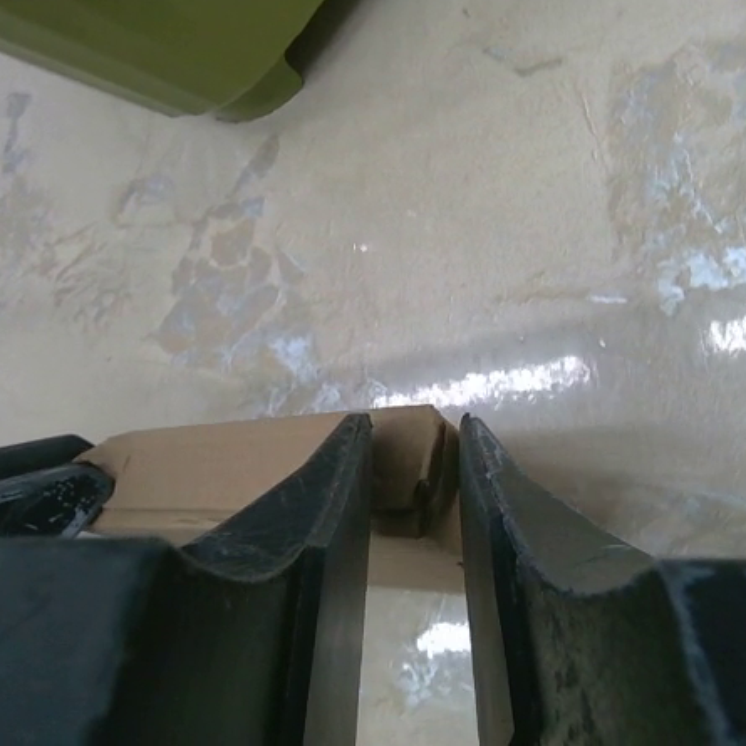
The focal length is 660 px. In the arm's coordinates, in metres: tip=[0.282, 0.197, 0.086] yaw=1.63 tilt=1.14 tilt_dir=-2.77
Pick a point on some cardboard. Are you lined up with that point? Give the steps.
Cardboard: at (183, 478)
Spot straight below the gripper: (416, 433)
Gap right in the picture ≈ -0.073 m
Gap up in the picture ≈ -0.012 m
Picture right, in the arm's axes = (cos(yaw), sin(yaw)) = (cos(1.63), sin(1.63)) = (-0.059, 0.998)
Picture up, in the arm's axes = (-sin(yaw), cos(yaw)) = (-0.998, -0.059)
Move = gap right · picture right + gap up · picture up = -0.073 · (-0.059, 0.998) + (-0.012) · (-0.998, -0.059) = (0.016, -0.072) m
Goal = tip + move = (0.282, 0.197) + (0.016, -0.072) = (0.298, 0.125) m
Length of the move = √(0.016² + (-0.072)²) = 0.074 m
Lined up (within 0.02 m)? 0.074 ≥ 0.02, so no
